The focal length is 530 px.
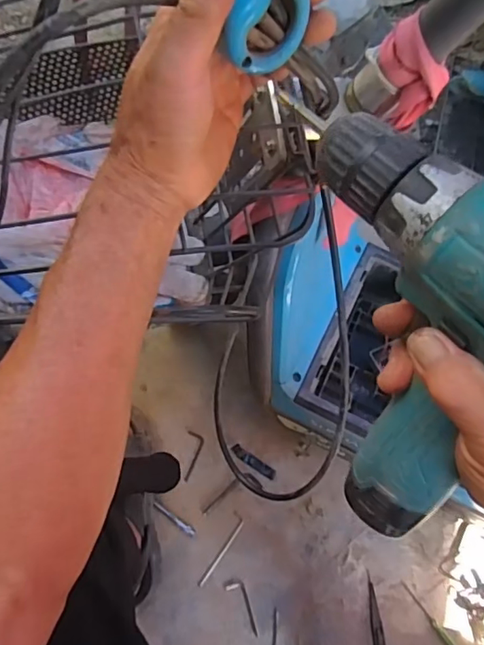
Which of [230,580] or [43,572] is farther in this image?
[230,580]

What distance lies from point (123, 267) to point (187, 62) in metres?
0.109

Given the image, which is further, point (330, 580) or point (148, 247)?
point (330, 580)

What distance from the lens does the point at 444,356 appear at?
23.1cm

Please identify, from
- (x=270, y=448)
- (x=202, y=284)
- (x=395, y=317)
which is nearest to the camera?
(x=395, y=317)

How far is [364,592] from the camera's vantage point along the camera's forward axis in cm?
78.5

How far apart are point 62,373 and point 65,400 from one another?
0.57 inches

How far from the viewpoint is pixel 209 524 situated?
2.647 ft

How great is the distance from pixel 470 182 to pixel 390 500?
0.577 feet

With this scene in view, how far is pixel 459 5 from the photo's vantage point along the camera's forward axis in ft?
0.995

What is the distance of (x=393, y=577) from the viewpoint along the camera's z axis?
0.799 meters

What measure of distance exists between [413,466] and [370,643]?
24.72 inches

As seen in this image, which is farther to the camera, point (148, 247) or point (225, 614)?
point (225, 614)

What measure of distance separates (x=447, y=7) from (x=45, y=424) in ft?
1.068

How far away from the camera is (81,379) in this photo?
0.919ft

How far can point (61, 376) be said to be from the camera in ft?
0.897

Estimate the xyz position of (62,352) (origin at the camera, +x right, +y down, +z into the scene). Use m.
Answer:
(-0.094, 0.015, 0.276)

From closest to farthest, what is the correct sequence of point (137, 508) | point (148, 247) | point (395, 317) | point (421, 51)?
point (395, 317)
point (148, 247)
point (421, 51)
point (137, 508)

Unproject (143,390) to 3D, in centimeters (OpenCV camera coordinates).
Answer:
(-16.1, 11.0, 86.3)

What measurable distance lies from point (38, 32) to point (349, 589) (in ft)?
2.620

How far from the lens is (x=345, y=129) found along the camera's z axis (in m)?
0.237

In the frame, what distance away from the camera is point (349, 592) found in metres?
0.782

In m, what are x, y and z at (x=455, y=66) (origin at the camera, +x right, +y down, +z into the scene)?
(0.482, -0.577, 1.186)
